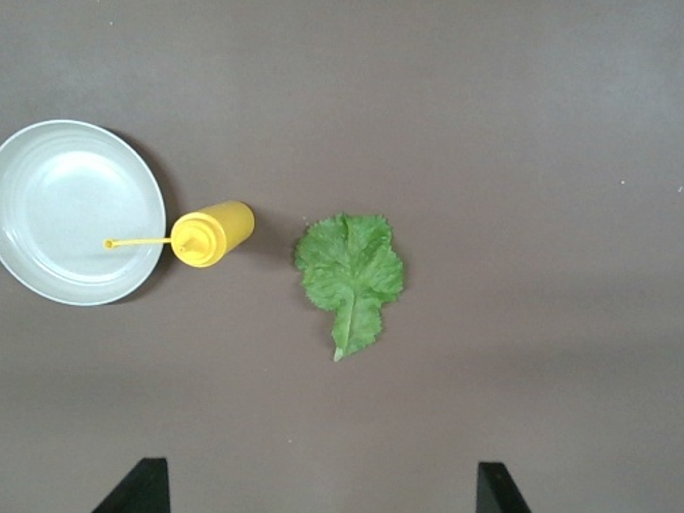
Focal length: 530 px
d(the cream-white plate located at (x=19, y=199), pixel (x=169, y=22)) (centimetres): 25.1
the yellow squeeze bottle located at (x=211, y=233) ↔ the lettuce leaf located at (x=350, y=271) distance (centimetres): 18.5
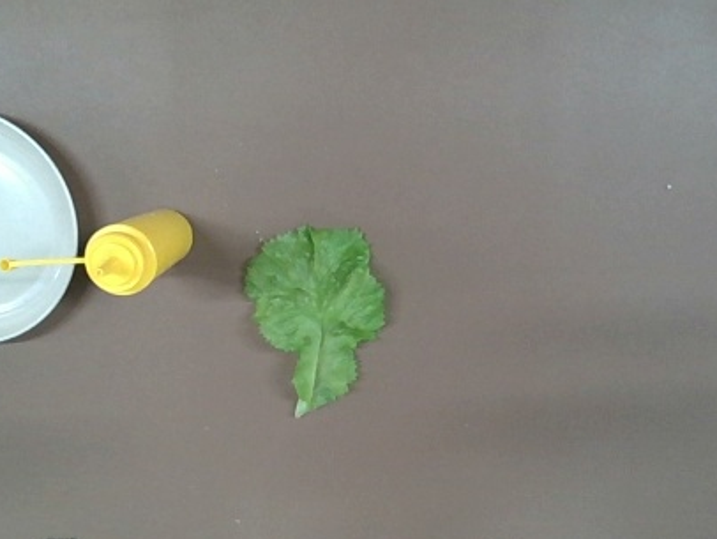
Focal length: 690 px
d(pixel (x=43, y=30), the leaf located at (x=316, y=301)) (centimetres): 31.3
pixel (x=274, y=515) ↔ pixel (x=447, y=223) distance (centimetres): 31.4
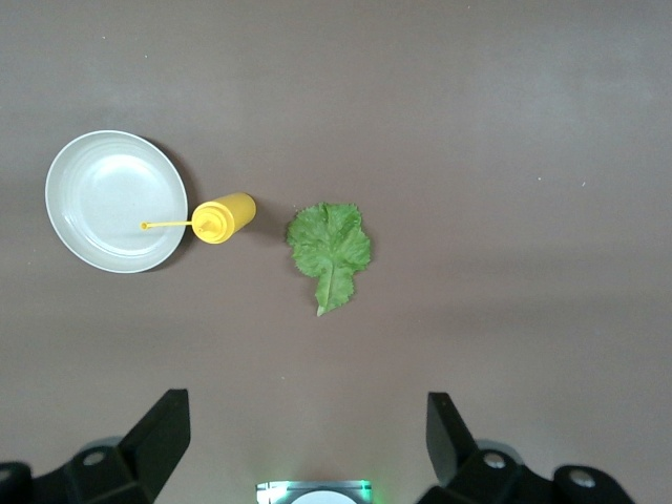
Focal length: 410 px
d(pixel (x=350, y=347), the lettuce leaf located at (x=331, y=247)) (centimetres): 16.6
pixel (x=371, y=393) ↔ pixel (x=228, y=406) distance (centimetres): 23.3
